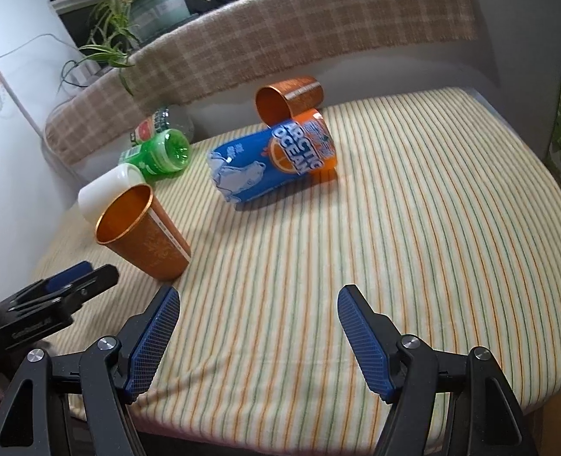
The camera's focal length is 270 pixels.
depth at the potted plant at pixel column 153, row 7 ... 0.354 m.
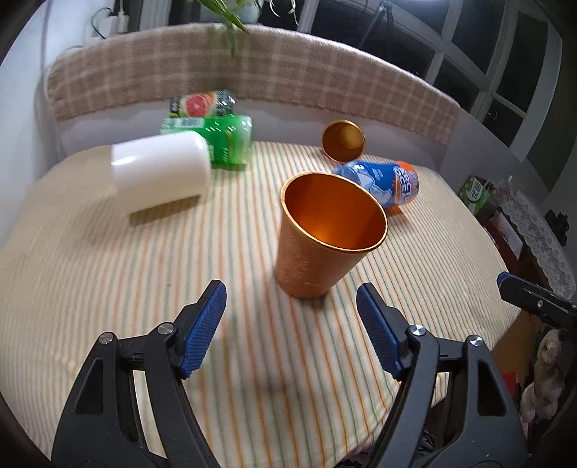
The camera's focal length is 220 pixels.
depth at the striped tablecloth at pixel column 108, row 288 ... 0.136 m.
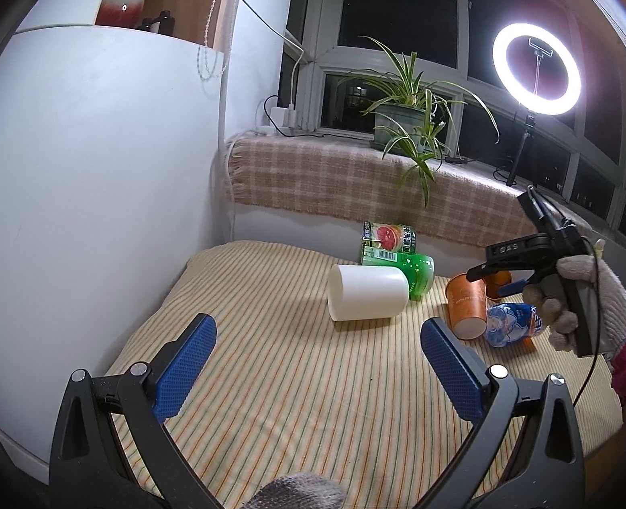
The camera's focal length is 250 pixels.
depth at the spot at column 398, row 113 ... 0.454 m.
